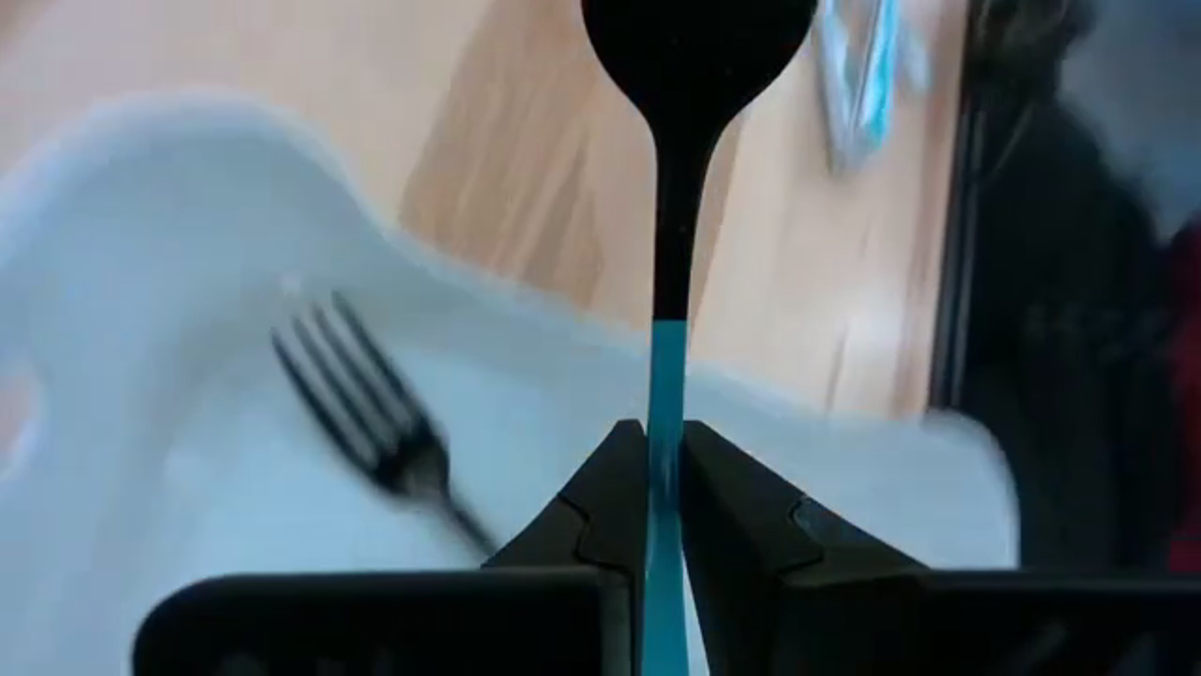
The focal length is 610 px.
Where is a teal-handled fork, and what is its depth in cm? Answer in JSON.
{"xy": [368, 430], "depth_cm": 16.2}
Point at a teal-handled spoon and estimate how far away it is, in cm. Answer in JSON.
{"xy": [689, 76], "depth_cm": 8.4}
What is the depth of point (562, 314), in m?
0.194
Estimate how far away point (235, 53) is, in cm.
16.2
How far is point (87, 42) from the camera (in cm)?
14.7
